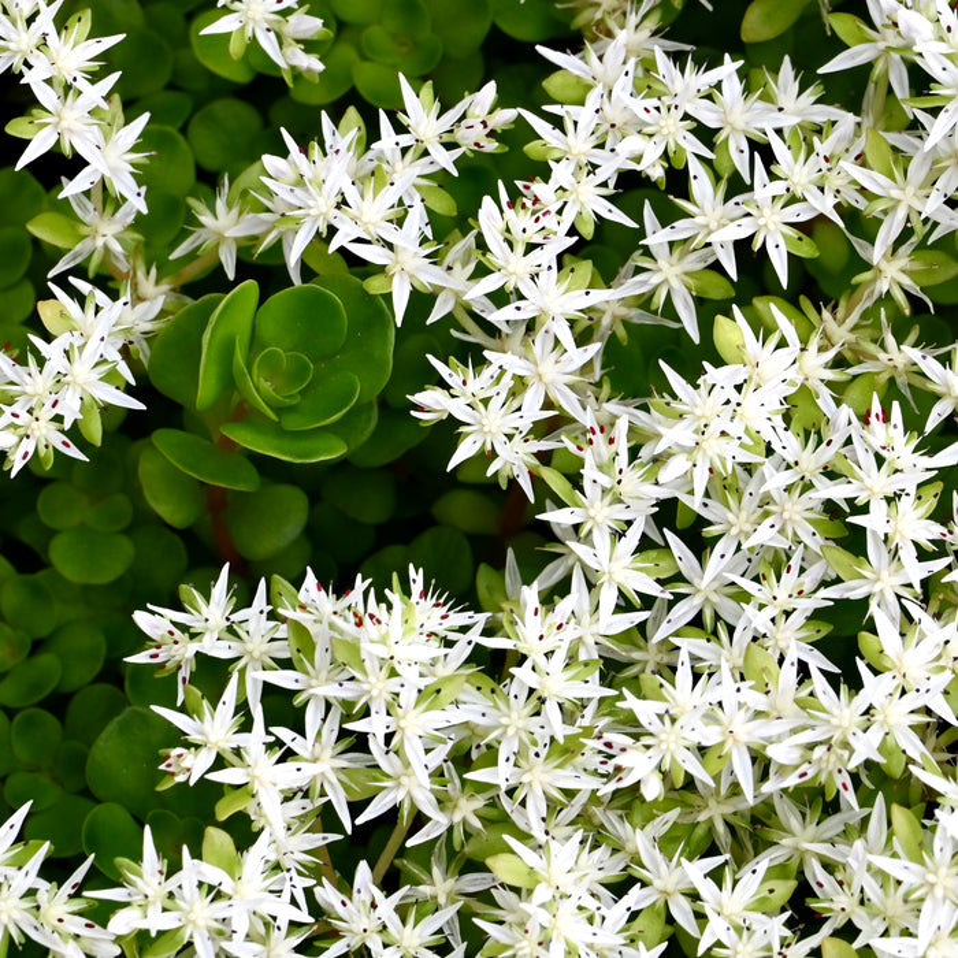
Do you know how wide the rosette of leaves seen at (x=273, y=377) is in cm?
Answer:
3.1
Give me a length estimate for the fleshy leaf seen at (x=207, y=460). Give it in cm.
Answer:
1.4
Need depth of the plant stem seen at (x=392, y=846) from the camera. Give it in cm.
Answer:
23.0
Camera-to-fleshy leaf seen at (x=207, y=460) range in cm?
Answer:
23.7
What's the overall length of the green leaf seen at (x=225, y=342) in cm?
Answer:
1.6
